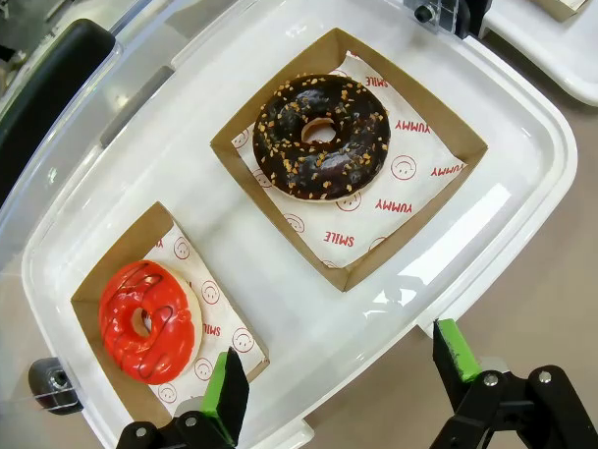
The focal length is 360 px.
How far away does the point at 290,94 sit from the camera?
9.23 inches

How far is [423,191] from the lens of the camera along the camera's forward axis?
0.768 feet

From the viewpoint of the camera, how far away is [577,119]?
216 millimetres

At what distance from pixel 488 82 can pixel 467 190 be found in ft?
0.273

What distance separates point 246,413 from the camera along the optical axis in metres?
0.237

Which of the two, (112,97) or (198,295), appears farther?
(112,97)

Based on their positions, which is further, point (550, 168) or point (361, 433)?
point (361, 433)

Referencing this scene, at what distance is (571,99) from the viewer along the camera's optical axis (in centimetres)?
21.8

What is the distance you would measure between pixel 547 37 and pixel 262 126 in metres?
0.248

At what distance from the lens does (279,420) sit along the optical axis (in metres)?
0.221

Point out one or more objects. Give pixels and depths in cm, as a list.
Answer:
- paper liner [419,174]: 23.6 cm
- nut-topped chocolate donut [321,136]: 24.2 cm

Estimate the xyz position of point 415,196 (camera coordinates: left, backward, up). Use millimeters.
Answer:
(-80, -235, 19)

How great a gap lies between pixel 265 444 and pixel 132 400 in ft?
0.380

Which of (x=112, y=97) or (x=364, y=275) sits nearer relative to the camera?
(x=364, y=275)

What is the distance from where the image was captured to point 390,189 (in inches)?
9.45

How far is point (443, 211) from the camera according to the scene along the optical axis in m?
0.229

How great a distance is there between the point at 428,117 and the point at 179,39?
0.228m

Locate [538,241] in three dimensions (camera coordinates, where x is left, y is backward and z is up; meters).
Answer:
(-0.171, -0.215, -0.012)
